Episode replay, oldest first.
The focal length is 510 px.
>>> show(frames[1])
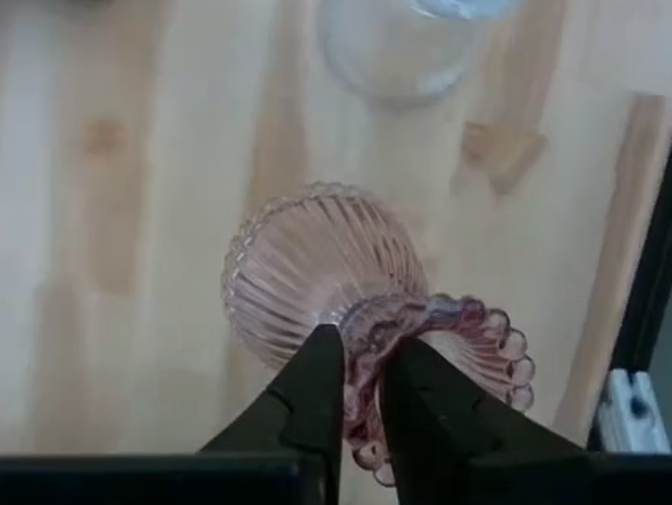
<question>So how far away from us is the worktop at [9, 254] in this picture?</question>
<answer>230 millimeters, roughly.</answer>
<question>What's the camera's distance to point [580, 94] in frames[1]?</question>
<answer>Depth: 248 millimeters.</answer>
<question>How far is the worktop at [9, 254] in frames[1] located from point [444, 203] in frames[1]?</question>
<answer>roughly 206 millimeters</answer>
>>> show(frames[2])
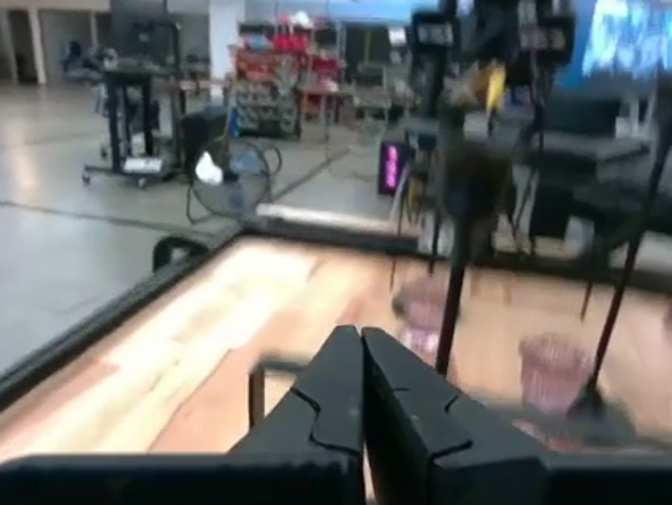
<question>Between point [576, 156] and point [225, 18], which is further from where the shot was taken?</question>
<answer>The farther one is point [225, 18].</answer>
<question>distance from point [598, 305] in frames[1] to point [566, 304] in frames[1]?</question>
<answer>Roughly 18 millimeters.</answer>
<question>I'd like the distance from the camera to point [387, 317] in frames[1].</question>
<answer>It's 115 millimeters away.</answer>
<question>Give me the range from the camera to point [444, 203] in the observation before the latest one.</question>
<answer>I'd say 251 millimeters.</answer>
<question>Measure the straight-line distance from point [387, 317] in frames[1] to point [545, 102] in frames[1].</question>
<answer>Just about 180 millimeters.</answer>
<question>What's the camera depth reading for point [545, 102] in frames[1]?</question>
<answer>Roughly 247 millimeters from the viewpoint.</answer>
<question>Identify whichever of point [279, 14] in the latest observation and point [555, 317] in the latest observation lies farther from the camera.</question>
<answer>That's point [279, 14] in the latest observation.</answer>
